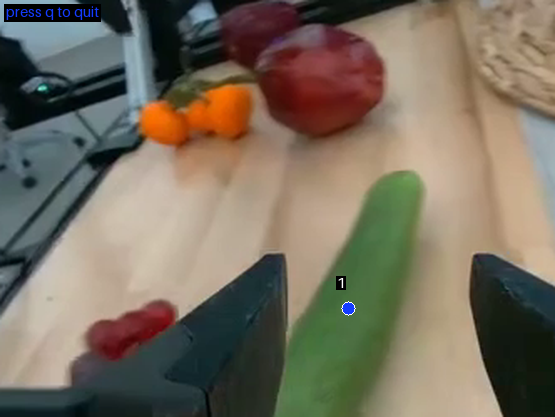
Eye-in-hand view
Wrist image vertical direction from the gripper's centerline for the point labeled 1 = Down
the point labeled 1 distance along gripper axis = 3.5 inches
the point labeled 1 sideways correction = Left 0.2 inches
